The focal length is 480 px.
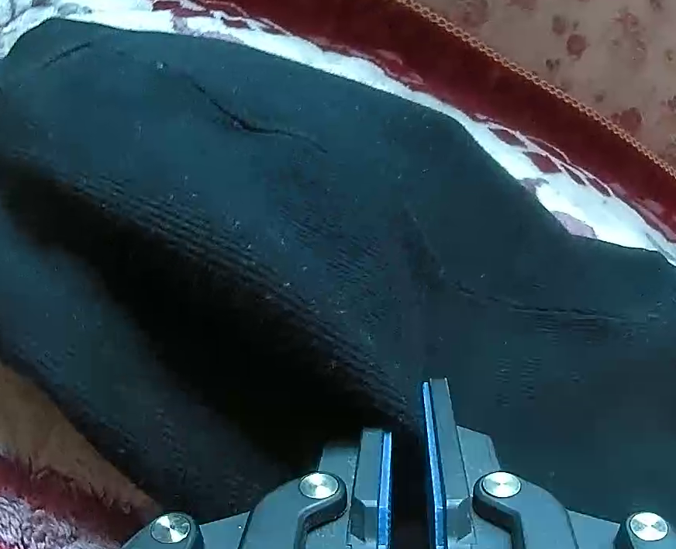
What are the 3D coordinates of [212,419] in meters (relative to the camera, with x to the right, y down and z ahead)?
(-0.029, 0.032, 0.100)

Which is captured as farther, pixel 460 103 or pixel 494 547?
pixel 460 103

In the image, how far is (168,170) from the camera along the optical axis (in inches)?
4.00

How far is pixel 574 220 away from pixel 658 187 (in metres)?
0.220

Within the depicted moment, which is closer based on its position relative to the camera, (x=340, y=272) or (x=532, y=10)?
(x=340, y=272)

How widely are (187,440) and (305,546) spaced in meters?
0.040

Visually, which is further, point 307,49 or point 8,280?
point 307,49

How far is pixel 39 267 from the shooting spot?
0.100 m

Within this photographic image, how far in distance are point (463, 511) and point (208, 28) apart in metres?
0.299

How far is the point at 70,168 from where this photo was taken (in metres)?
0.097

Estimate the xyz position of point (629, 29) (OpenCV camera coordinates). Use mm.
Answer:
(262, -233, 339)

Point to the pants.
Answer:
(286, 209)

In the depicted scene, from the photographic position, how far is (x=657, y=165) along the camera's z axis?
0.383 meters

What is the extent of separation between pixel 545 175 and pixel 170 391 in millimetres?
266

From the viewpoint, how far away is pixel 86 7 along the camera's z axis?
10.30 inches

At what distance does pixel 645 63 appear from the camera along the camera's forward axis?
1.145 ft

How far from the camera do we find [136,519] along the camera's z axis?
0.318ft

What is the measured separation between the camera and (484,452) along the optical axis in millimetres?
83
